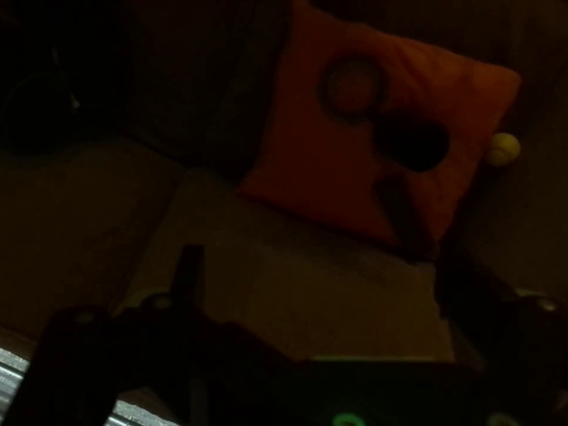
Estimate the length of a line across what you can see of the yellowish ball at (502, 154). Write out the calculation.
Real size: about 6.1 cm
Opposite edges: (498, 167), (509, 134)
Size in the image = sqrt((509 - 498)^2 + (167 - 134)^2) = 35 px
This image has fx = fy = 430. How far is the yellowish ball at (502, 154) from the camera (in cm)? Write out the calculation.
Depth = focal length * real size / size in the image = 430 * 6.1 / 35 = 74.9 cm
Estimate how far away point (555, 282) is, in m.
0.712
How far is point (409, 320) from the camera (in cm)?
79.7
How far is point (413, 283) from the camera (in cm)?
85.7
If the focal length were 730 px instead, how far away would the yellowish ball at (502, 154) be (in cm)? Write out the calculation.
Depth = focal length * real size / size in the image = 730 * 6.1 / 35 = 127.2 cm
